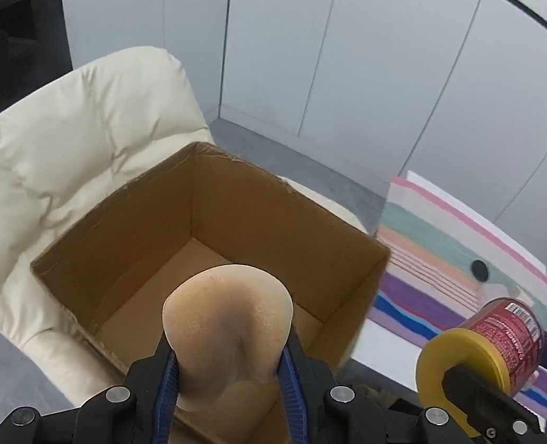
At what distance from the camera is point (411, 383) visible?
0.443 metres

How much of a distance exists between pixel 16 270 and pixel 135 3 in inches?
33.19

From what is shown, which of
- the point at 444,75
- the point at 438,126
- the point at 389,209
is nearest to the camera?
the point at 389,209

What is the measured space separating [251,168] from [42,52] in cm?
66.1

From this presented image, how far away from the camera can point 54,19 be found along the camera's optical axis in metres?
0.545

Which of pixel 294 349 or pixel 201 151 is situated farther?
pixel 201 151

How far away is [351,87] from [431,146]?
37.9cm

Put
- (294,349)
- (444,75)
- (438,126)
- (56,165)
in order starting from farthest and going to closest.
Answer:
(438,126) → (444,75) → (56,165) → (294,349)

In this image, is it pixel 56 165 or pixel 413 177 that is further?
pixel 413 177

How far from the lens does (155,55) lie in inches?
18.58

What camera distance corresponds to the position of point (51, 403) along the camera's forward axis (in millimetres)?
625

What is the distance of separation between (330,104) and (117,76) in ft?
3.222

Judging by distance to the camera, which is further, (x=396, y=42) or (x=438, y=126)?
(x=438, y=126)

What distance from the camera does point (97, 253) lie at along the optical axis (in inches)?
14.09

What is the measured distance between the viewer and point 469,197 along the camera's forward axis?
116.8 cm

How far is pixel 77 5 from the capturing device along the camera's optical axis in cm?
57.6

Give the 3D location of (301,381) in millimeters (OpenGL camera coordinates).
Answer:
(9, -43, -80)

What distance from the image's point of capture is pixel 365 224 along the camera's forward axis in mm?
1274

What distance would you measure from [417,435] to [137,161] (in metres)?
0.548

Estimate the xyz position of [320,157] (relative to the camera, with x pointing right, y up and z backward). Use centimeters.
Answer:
(21.5, 29.4, -144.8)

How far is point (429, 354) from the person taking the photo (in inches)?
5.17

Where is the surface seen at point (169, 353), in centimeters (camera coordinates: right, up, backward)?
(-3.2, -4.1, -9.0)

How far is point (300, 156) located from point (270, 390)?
1185 mm
